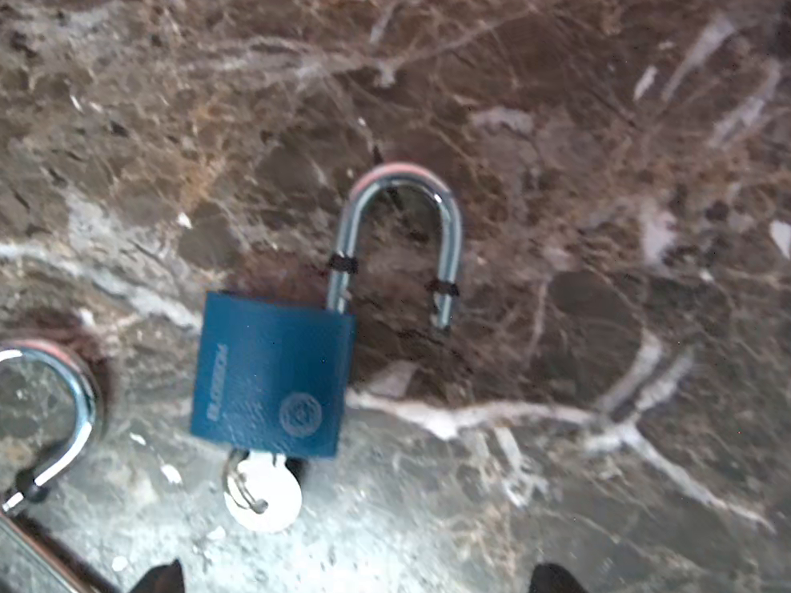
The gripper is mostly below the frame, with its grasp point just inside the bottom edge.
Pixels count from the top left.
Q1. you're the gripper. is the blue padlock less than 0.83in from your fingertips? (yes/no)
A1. No

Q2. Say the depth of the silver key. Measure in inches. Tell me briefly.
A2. I'd say 5.5in.

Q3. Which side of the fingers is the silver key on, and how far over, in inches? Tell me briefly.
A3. Estimate: 0.8in left.

